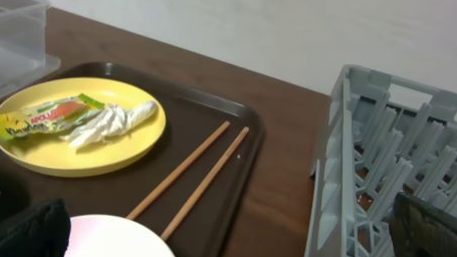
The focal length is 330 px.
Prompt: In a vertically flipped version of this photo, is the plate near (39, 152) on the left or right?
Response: Left

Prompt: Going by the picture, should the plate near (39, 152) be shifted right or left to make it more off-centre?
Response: Left

